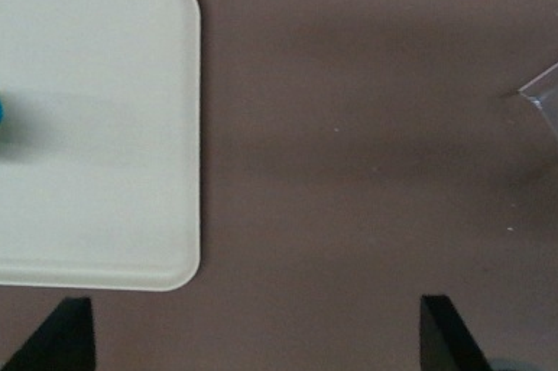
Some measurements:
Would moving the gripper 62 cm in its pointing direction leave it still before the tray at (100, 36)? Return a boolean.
false
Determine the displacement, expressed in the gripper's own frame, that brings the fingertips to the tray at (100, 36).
left by 13.6 cm, up by 7.3 cm, forward by 26.9 cm
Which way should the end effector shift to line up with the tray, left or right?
left
